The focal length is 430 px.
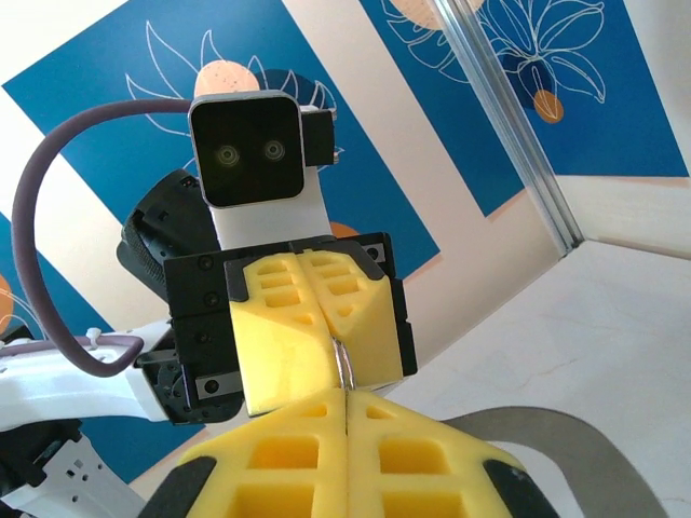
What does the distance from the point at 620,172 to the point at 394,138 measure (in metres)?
0.354

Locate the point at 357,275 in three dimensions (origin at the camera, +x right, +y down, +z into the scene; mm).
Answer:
(5, 5, 137)

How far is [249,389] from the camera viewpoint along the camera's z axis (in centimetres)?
12.0

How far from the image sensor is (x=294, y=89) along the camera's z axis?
0.688m

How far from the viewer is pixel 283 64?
2.223 ft

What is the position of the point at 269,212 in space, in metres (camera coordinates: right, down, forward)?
(-0.031, -0.020, 0.178)

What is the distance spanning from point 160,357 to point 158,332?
1.35 inches

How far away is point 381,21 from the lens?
69.6cm

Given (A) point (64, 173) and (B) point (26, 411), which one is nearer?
(B) point (26, 411)

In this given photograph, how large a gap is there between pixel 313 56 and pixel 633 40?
1.441ft

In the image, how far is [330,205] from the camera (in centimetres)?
73.7

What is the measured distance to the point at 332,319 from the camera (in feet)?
0.371

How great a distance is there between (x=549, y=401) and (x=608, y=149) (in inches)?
15.02

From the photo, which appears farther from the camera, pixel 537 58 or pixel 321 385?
pixel 537 58

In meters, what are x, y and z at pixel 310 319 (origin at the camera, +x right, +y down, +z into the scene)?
(-0.009, 0.017, 0.115)

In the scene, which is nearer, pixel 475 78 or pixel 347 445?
pixel 347 445

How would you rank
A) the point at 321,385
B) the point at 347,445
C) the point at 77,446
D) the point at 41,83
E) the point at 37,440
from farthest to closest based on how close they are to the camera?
the point at 41,83
the point at 77,446
the point at 37,440
the point at 321,385
the point at 347,445

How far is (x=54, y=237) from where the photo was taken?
654 mm

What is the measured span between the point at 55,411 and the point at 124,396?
2.89 inches

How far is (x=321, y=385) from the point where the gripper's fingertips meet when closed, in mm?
13

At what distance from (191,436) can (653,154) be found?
2.802 feet

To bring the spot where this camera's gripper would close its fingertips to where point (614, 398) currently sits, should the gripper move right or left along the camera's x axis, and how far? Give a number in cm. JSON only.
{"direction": "right", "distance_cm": 31.8}

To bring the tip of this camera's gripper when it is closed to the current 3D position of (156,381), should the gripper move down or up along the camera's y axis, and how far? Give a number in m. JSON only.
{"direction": "down", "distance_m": 0.048}

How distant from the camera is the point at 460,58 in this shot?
730 mm

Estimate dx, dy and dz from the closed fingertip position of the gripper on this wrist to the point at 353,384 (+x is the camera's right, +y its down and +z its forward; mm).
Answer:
(1, -3, 10)

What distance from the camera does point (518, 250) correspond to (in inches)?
32.82

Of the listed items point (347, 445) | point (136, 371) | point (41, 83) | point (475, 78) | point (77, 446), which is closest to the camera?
point (347, 445)
